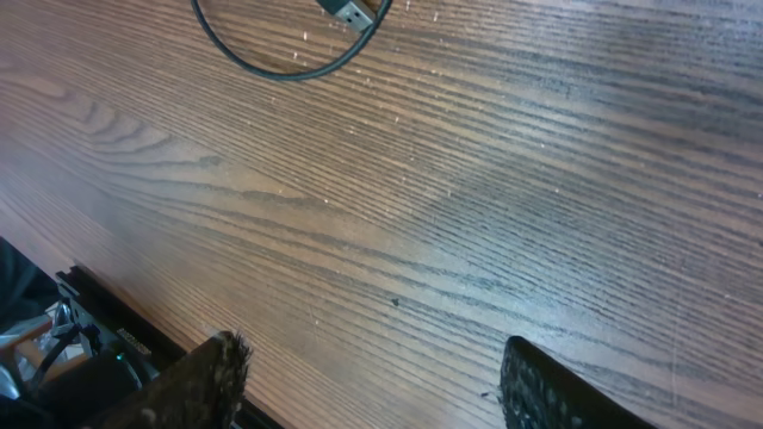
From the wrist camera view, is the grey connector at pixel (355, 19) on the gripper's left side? Yes.
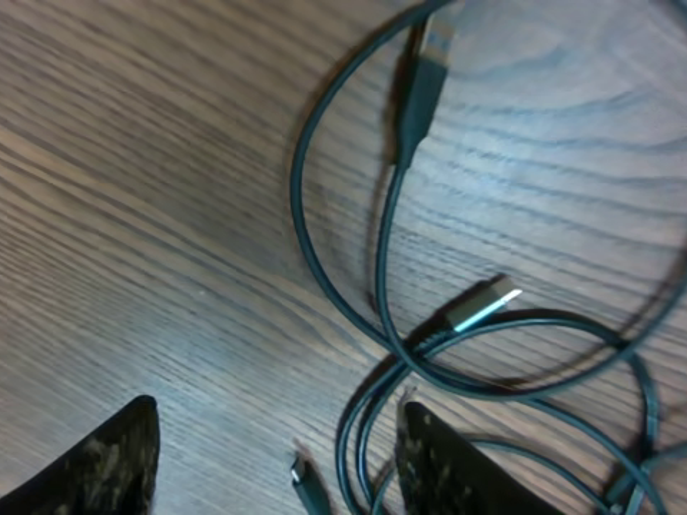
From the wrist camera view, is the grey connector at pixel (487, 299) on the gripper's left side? No.
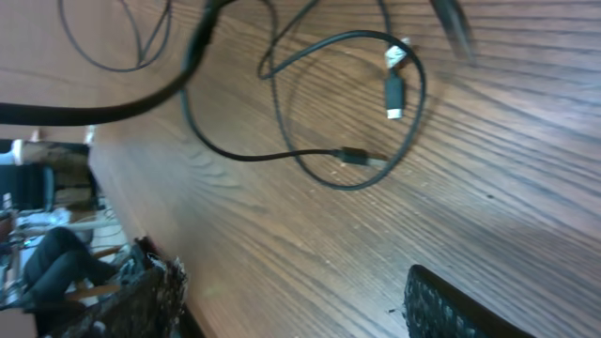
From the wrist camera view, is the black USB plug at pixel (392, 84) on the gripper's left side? No.
